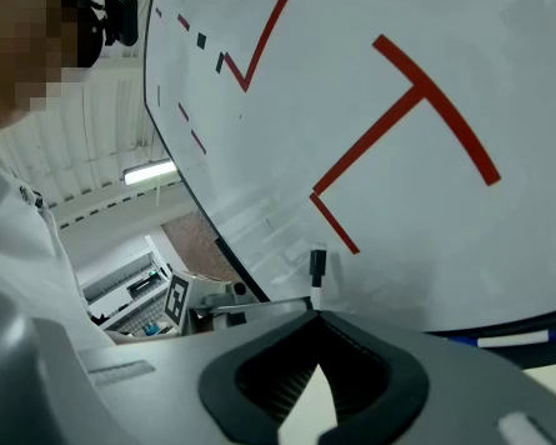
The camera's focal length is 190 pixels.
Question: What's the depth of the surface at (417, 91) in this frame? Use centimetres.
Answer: 8.1

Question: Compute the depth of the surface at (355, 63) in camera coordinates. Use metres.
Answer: 0.100

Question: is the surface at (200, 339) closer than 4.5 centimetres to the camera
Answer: no

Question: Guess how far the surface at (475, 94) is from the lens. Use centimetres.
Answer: 5.6

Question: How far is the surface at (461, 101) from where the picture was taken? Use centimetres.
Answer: 6.5

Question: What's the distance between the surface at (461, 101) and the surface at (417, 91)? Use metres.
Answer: 0.028

